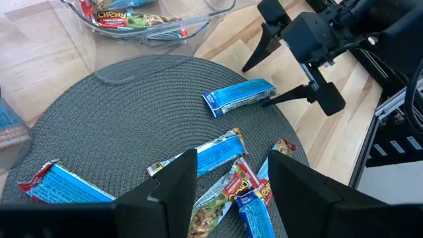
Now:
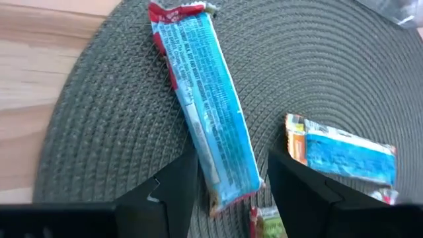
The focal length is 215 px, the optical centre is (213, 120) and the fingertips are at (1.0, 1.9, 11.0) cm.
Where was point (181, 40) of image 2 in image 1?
[48, 189]
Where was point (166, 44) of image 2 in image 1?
[41, 197]
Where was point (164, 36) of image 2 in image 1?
[38, 194]
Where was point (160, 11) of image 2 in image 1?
[27, 185]
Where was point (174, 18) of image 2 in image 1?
[38, 181]
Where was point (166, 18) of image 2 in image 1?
[32, 184]
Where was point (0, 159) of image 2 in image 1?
out of view
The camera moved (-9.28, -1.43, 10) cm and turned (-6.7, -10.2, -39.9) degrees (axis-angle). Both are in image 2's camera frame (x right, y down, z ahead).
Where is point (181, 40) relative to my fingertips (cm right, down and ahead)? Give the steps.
Match in image 1: (48, 189)
Lens distortion: small
Corrected for the turn = (48, 189) rotated by (6.7, 10.2, 39.9) degrees = (103, 63)
Disparity in x = 103 − 181 = -78 px
Pixels from centre = 103 − 213 = -110 px
Depth = (focal length × move right − pixels from centre × move ahead) / disparity = (215 × (-9.28) − (-110) × 10) / (-78) = (-1995.2 − (-1100)) / (-78) = -895.2 / (-78) = 11.5 cm
Right of the camera = (x − centre x) × depth / focal length = (181 − 213) × 11.5 / 215 = -1.7 cm
Down from the camera = (y − centre y) × depth / focal length = (40 − 120) × 11.5 / 215 = -4.3 cm
Offset = (right, down, depth) − fingertips = (-1.7, -4.3, 11.5) − (1.0, 1.9, 11.0) = (-2.7, -6.2, 0.5) cm
Would the fingertips close on that exact spot? no
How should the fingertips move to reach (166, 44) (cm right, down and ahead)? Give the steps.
Match in image 1: (41, 197)
Lens distortion: small
Corrected for the turn = (41, 197) rotated by (6.7, 10.2, 39.9) degrees = (95, 65)
Disparity in x = 95 − 166 = -71 px
Pixels from centre = 95 − 213 = -118 px
Depth = (focal length × move right − pixels from centre × move ahead) / disparity = (215 × (-9.28) − (-118) × 10) / (-71) = (-1995.2 − (-1180)) / (-71) = -815.2 / (-71) = 11.5 cm
Right of the camera = (x − centre x) × depth / focal length = (166 − 213) × 11.5 / 215 = -2.5 cm
Down from the camera = (y − centre y) × depth / focal length = (44 − 120) × 11.5 / 215 = -4.1 cm
Offset = (right, down, depth) − fingertips = (-2.5, -4.1, 11.5) − (1.0, 1.9, 11.0) = (-3.5, -6.0, 0.5) cm
Would the fingertips close on that exact spot? no
